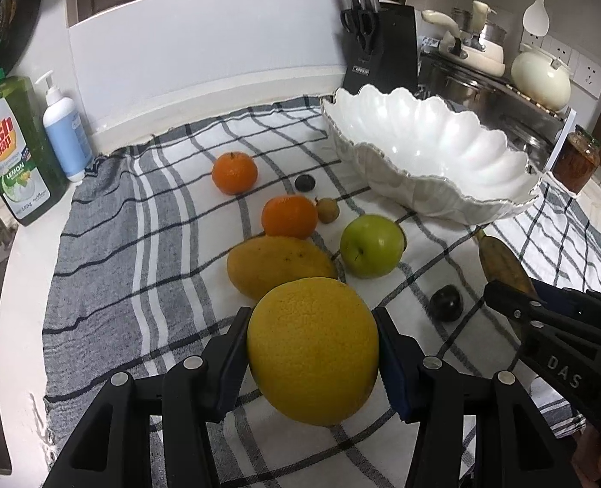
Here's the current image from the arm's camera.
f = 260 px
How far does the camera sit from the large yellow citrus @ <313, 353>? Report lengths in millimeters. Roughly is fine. 80 mm
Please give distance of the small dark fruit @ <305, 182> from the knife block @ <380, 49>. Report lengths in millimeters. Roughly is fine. 340 mm
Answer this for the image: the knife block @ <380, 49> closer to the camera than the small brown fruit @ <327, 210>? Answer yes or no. no
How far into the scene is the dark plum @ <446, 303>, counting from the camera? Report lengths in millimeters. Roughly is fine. 170 mm
